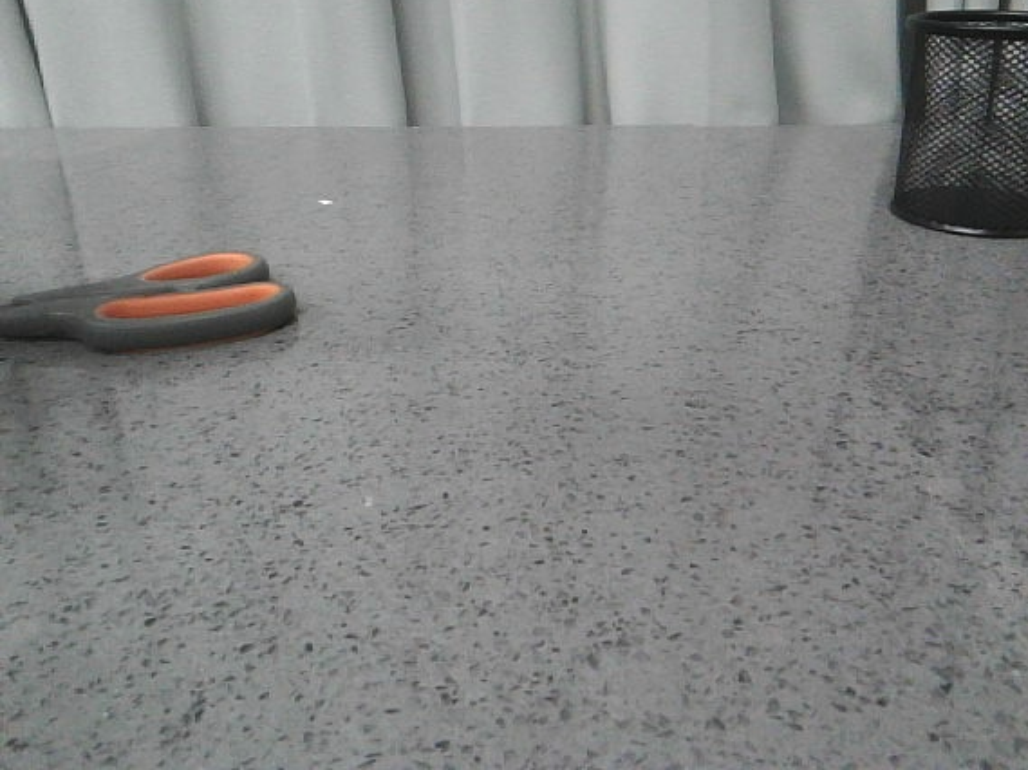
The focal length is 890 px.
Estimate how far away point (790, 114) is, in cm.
72.4
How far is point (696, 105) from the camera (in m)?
0.67
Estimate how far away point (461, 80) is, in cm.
67.2
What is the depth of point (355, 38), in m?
0.65
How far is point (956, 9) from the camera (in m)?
0.66
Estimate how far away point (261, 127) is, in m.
0.71
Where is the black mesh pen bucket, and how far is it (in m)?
(994, 154), 0.411 m
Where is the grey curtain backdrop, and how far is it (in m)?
(309, 13), 0.639 m
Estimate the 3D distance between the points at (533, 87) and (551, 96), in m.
0.01
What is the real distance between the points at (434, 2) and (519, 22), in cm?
8.3
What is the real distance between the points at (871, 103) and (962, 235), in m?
0.31
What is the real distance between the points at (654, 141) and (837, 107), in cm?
15.3
